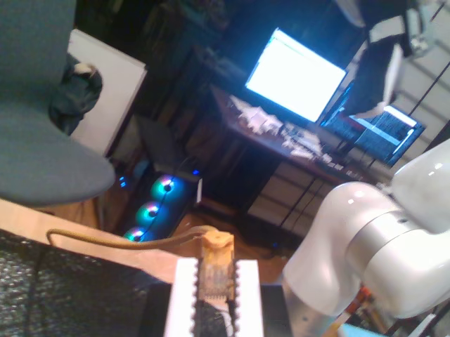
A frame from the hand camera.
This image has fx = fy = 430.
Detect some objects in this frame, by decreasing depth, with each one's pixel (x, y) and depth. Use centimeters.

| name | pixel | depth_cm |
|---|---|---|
| bright computer monitor | [385, 137] | 240.0 |
| bright computer monitor | [287, 74] | 212.9 |
| white board | [122, 75] | 206.0 |
| dark wooden desk | [229, 114] | 186.6 |
| black bag | [78, 93] | 172.6 |
| gray office chair | [40, 166] | 128.3 |

